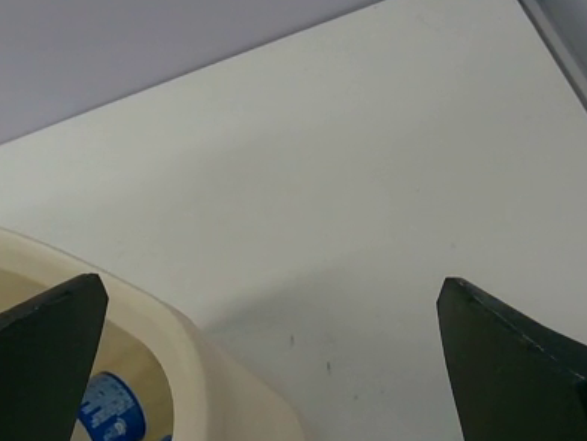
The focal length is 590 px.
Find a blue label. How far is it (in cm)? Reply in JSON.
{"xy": [109, 413], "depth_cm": 38.5}
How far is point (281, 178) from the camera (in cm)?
52.4
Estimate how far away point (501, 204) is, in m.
0.470
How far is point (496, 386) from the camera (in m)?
0.107
